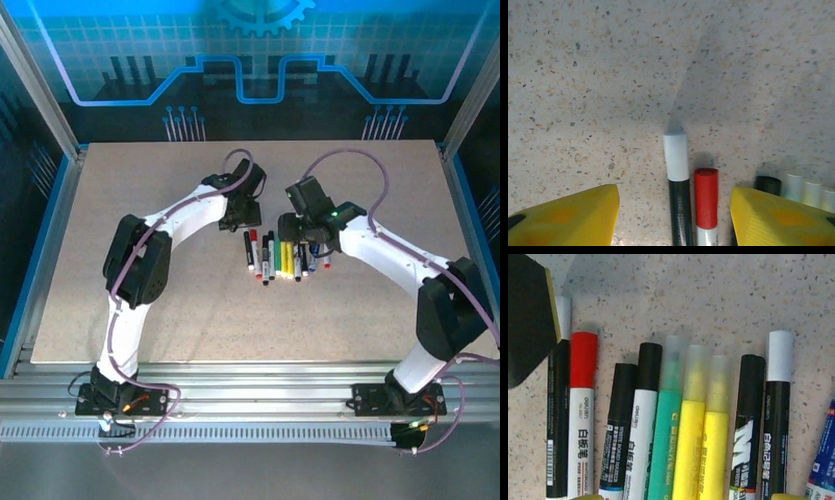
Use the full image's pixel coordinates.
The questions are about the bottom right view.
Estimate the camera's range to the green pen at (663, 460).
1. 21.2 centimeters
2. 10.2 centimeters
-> 1. 21.2 centimeters
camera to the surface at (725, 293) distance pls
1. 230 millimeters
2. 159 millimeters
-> 1. 230 millimeters
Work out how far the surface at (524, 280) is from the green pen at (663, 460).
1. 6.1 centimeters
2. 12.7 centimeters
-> 2. 12.7 centimeters
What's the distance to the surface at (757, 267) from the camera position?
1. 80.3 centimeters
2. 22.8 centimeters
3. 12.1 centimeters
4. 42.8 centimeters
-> 2. 22.8 centimeters
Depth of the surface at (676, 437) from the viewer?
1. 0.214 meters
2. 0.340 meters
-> 1. 0.214 meters
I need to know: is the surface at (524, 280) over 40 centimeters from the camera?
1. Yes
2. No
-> 2. No
